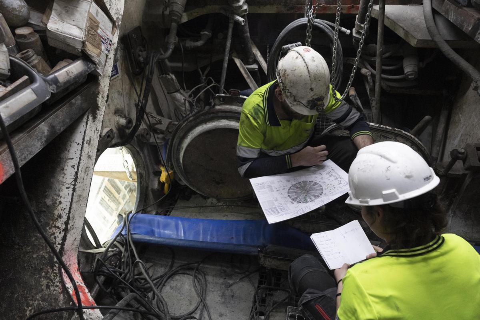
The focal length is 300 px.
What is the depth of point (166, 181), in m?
3.367
